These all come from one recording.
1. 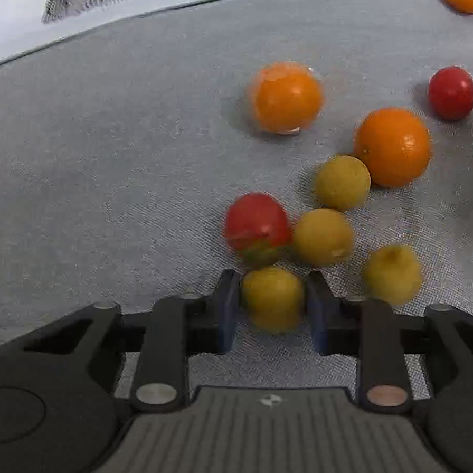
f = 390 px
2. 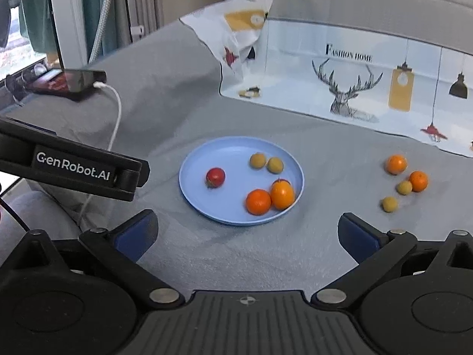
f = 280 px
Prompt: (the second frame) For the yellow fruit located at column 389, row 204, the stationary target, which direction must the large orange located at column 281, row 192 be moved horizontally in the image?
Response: right

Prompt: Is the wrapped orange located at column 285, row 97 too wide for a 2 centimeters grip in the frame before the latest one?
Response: yep

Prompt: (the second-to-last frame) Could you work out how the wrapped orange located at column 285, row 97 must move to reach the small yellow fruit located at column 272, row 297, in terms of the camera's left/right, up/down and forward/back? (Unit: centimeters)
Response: 0.6 to the left, 8.1 down and 5.4 back

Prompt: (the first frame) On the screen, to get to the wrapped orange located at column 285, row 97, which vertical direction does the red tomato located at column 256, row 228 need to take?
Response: up

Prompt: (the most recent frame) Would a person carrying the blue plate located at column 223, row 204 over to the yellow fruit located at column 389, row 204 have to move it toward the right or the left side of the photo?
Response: right

